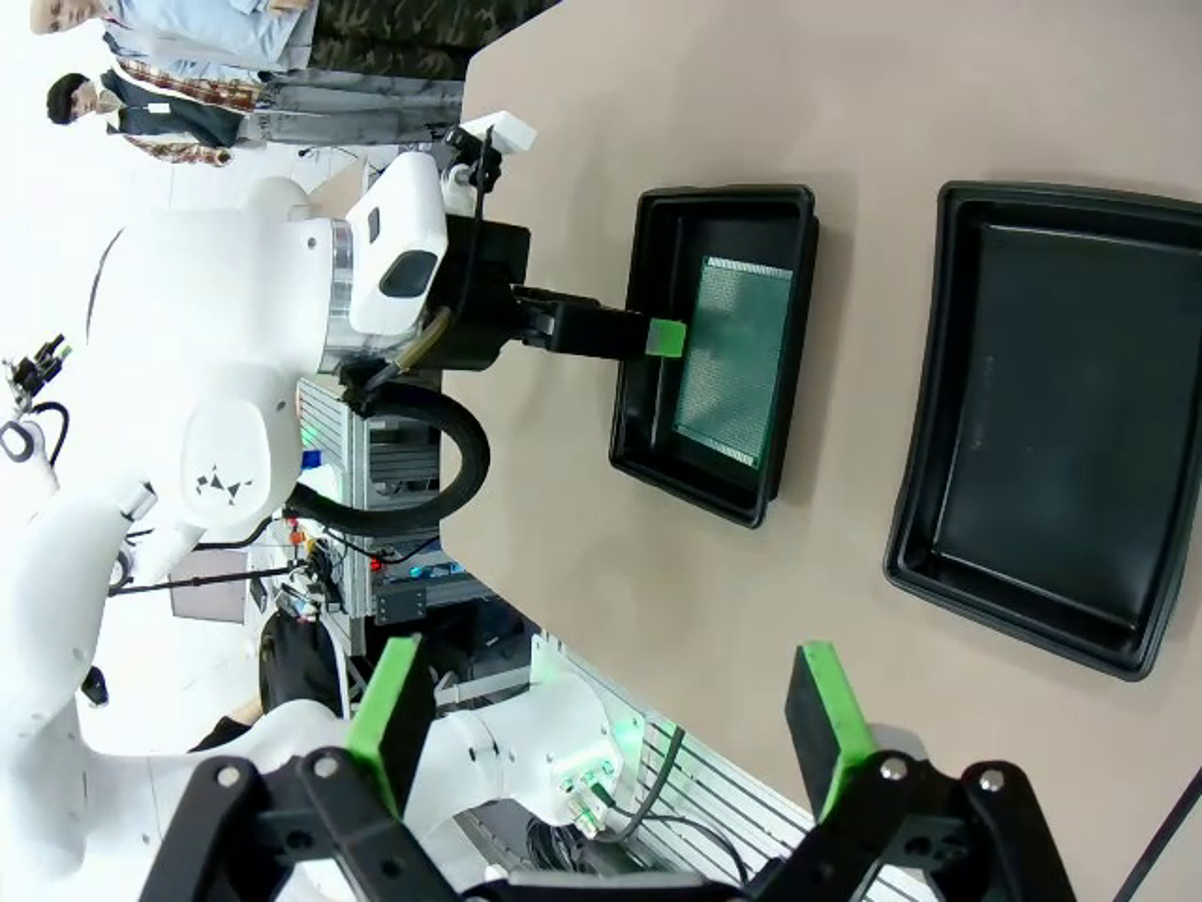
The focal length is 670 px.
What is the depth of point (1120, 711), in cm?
22.5
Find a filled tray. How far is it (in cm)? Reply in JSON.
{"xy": [648, 423], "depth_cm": 46.3}
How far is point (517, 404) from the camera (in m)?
0.62
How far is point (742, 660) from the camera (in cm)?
42.1
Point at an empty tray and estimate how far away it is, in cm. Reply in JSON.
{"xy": [1052, 416], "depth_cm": 25.2}
